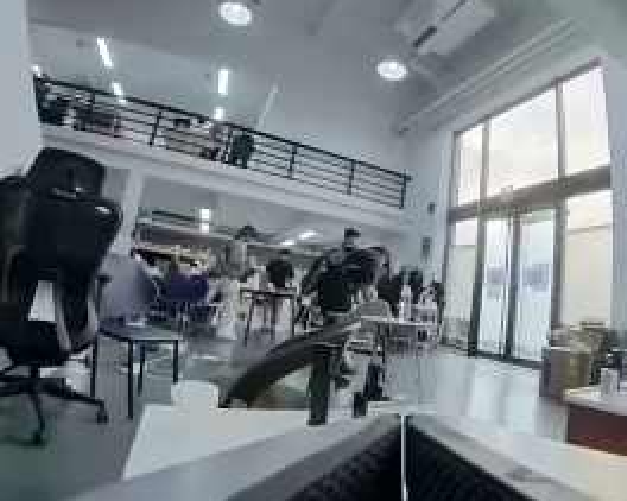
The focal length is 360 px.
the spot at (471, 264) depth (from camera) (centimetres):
578
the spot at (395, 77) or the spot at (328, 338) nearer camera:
spot at (328, 338)
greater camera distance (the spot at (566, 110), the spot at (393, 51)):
spot at (393, 51)
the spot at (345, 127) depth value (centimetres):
730
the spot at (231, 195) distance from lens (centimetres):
680
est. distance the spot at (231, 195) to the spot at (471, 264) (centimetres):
454
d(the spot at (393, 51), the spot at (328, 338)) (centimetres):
701
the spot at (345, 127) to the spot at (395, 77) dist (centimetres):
160
